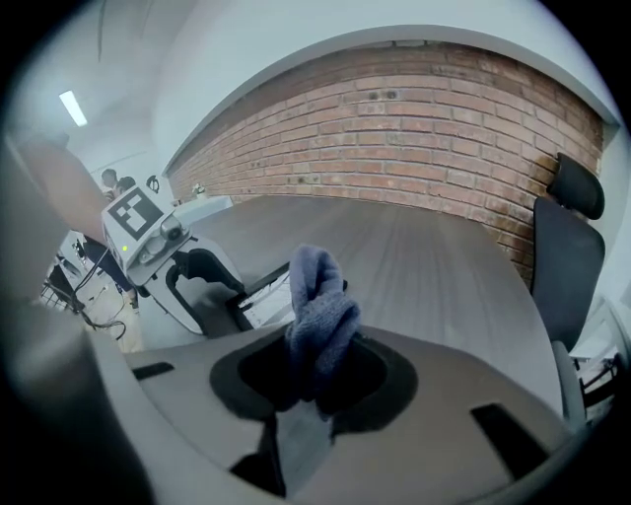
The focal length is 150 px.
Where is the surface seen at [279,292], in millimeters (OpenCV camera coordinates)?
(-53, 65, 219)

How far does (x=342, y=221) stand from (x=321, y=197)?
33.1cm

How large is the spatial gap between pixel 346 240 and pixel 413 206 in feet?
1.36

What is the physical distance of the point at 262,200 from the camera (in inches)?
31.67

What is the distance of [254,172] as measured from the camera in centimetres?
92.7

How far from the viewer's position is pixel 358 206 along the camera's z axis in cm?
56.7

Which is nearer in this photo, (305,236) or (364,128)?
(305,236)

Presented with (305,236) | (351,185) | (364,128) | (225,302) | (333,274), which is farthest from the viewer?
(351,185)

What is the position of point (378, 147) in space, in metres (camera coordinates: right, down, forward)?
(0.258, -0.411, 0.499)

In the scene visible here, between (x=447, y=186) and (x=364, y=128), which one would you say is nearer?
(x=447, y=186)

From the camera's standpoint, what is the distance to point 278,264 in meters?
0.29

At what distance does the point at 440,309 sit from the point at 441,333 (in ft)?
0.14

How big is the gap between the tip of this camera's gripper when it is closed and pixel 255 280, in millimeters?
175

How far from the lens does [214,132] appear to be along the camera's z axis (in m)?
0.95

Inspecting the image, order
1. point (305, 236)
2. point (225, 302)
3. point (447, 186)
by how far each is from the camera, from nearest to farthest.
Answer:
point (225, 302)
point (305, 236)
point (447, 186)

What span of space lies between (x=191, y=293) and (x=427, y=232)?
57.9 centimetres

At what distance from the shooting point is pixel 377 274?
243mm

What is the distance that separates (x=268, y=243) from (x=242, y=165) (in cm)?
95.9

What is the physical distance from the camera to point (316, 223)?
0.45 m

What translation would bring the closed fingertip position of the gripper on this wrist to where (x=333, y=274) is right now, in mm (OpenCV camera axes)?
(23, -33, 10)

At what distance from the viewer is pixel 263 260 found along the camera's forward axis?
0.30m

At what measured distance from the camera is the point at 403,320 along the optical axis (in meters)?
0.17

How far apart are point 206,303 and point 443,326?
1.165ft

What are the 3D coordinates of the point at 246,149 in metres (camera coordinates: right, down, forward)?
(-0.462, -0.695, 0.862)

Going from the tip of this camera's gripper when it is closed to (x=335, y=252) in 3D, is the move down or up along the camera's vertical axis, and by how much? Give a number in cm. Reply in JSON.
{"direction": "up", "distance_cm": 4.6}

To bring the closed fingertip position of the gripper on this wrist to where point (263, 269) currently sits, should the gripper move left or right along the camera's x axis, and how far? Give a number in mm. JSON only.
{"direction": "left", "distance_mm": 90}
